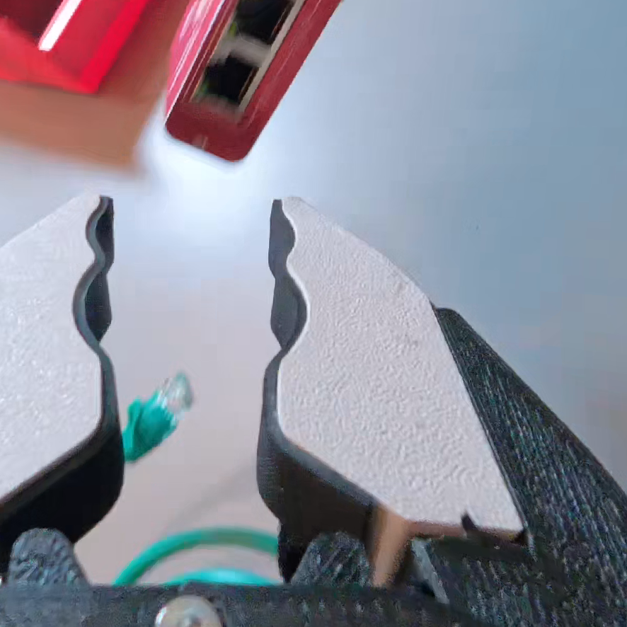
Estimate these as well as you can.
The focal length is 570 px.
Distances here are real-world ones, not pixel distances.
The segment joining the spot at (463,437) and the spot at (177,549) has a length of 0.173 m.
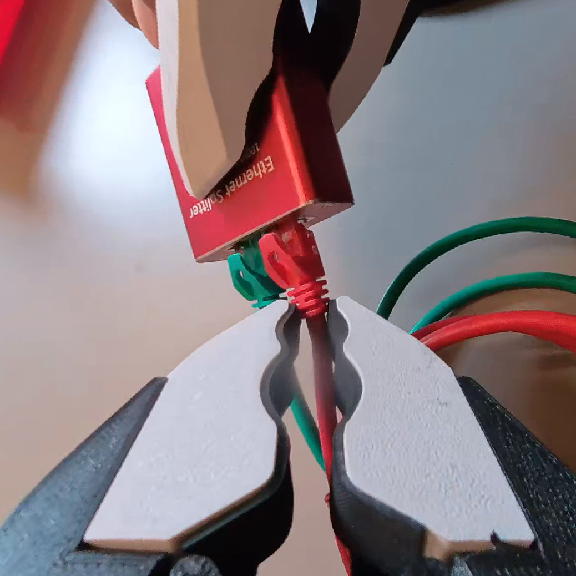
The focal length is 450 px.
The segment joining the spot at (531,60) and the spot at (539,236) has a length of 0.080 m.
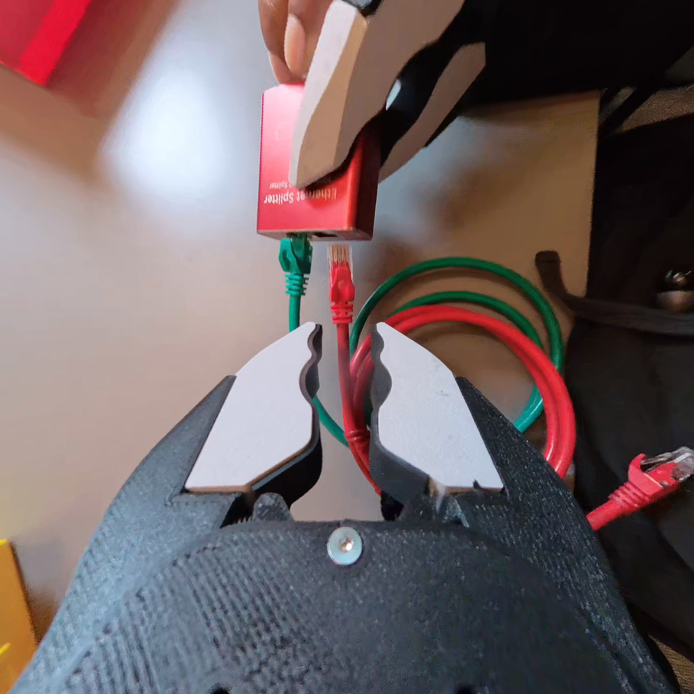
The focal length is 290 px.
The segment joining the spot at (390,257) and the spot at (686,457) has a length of 0.170 m.
